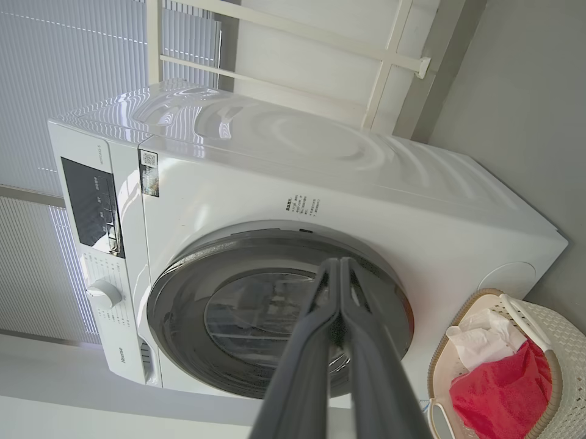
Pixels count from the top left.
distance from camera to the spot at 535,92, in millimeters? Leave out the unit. 635
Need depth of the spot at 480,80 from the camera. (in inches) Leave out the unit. 34.5
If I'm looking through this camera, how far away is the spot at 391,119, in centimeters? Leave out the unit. 134.3
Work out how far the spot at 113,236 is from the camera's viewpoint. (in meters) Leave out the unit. 0.495
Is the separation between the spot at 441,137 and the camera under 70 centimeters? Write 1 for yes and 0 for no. 0
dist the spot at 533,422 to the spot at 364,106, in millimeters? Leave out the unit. 1257
